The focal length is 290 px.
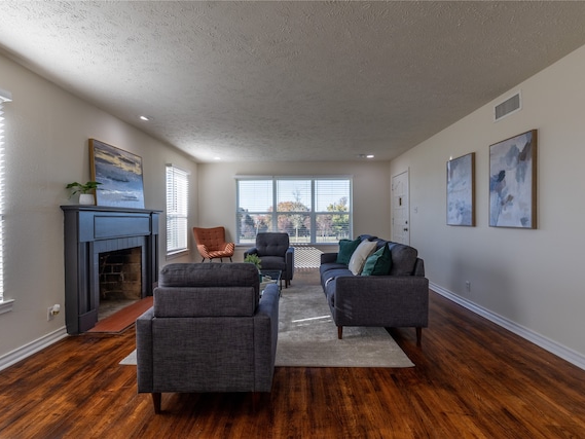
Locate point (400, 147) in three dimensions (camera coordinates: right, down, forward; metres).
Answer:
(1.99, -1.33, 5.37)

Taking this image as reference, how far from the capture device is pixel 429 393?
194 cm

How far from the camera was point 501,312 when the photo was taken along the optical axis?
313cm

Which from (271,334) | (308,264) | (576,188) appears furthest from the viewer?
(308,264)

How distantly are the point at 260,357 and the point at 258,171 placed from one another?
5407 mm

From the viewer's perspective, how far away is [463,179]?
3.73 meters

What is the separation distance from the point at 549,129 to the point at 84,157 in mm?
4597

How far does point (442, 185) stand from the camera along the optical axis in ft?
14.2

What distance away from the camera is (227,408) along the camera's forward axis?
1804 millimetres

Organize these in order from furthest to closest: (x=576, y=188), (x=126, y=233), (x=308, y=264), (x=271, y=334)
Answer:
1. (x=308, y=264)
2. (x=126, y=233)
3. (x=576, y=188)
4. (x=271, y=334)

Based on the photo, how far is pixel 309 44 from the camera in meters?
2.17

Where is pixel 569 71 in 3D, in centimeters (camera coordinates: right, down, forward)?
(223, -119, 234)

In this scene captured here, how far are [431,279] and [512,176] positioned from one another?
2336 mm

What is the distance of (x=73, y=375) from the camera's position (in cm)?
219

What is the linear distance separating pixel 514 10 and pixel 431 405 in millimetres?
2520

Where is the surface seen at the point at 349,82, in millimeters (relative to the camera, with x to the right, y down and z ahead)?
(540, -1305, 2778)

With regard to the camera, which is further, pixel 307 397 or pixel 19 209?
pixel 19 209

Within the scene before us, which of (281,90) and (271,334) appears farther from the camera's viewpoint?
(281,90)

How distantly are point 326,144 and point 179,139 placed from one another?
8.09 feet

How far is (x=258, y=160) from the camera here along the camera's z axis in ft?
21.2

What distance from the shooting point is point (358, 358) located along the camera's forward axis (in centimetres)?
241

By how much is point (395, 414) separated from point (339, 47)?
2524 millimetres

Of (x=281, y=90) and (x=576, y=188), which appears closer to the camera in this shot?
(x=576, y=188)
